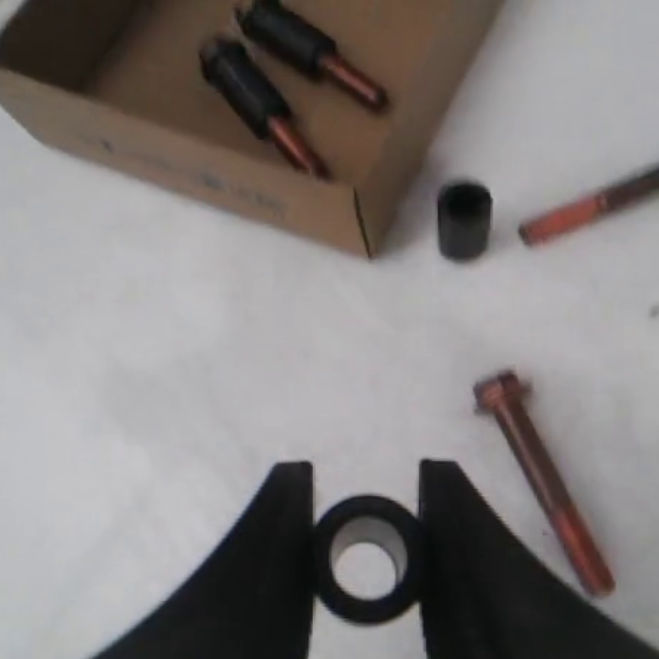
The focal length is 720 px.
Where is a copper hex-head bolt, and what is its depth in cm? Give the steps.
Pixel: (499, 396)
Edges: (492, 378), (614, 585)
Span in the image = √((614 - 492)² + (585 - 378)²) = 240 px
True span ≈ 6.7 cm
Distance from the camera = focal length × true span / span in the image = 720 × 6.7 / 240 = 20.1 cm
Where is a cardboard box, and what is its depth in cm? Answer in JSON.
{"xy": [99, 76], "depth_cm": 29.0}
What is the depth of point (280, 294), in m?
0.254
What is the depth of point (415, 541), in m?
0.102
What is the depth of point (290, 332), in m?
0.250
